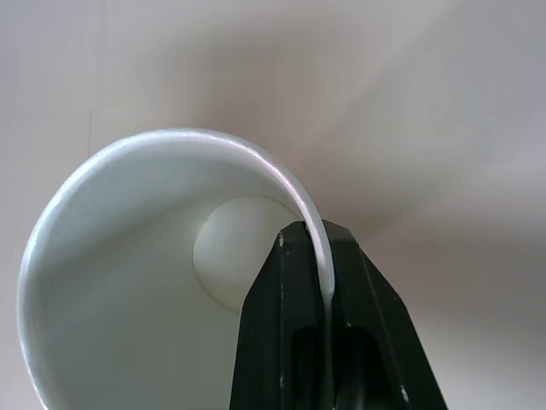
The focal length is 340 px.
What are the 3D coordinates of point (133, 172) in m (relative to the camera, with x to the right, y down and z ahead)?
(-0.034, -0.009, 0.083)

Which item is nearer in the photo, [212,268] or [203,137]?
[203,137]

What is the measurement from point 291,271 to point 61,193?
0.058 metres

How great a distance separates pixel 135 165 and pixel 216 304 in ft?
0.269

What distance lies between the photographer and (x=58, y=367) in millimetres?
80

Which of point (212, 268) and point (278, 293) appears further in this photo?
point (212, 268)

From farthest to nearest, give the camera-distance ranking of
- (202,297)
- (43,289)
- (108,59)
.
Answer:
(108,59)
(202,297)
(43,289)

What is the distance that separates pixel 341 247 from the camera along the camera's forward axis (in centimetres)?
7.2

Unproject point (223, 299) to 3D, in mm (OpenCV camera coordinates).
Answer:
(-21, 40, 145)

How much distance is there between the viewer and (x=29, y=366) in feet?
0.258

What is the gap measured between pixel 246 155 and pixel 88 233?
4.9 centimetres

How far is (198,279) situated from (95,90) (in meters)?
0.181

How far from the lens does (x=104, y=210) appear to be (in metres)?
0.088

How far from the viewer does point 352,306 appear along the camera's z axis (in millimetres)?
61

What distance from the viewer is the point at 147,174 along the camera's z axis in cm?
8.7

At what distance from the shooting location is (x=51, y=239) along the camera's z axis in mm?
82

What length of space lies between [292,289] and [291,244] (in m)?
0.012

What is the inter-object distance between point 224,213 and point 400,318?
9.3 cm

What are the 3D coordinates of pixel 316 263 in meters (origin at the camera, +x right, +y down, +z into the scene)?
(0.009, 0.012, 0.069)

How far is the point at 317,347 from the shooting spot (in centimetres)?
6.0

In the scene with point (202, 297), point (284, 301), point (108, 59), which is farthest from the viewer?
point (108, 59)

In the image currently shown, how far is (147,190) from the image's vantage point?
0.095m
